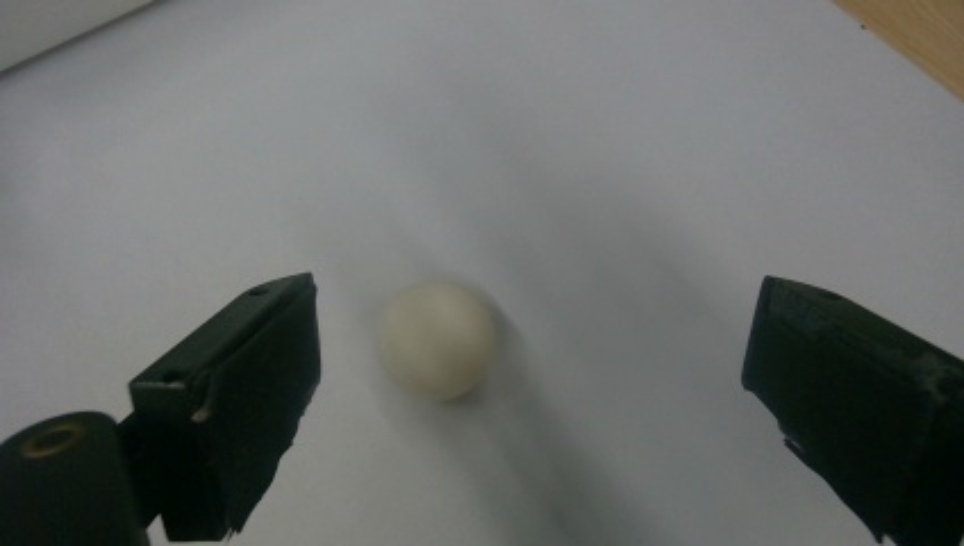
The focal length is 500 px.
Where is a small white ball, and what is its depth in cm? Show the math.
Pixel: (439, 340)
Edge pixels: (378, 341), (499, 341)
Size in the image = 499 − 378 = 121 px
True size ≈ 3.9 cm
Distance from the camera = focal length × true size / size in the image = 500 × 3.9 / 121 = 16.1 cm
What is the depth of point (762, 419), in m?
0.182
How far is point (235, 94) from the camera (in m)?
0.221
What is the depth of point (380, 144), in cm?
21.5
